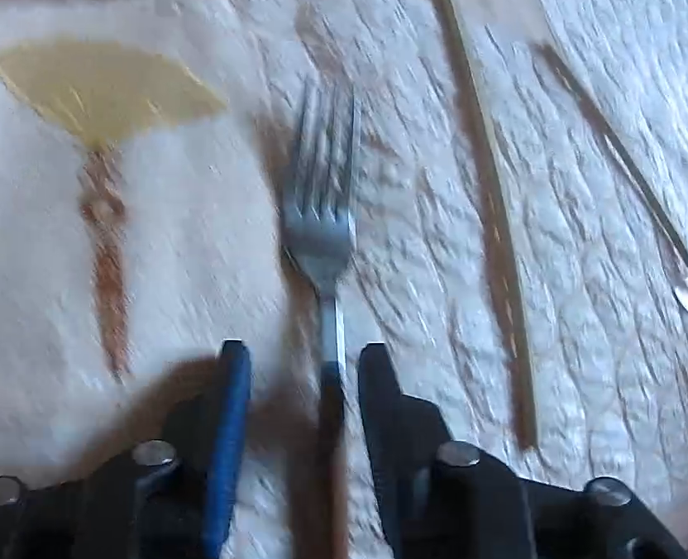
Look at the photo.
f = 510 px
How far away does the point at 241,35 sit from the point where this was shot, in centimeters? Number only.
16.2
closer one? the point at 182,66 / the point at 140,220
point at 140,220
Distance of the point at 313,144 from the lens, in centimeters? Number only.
16.0
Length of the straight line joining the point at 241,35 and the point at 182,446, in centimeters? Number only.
14.0
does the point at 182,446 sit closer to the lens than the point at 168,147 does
yes
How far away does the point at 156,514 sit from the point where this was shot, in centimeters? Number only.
7.1
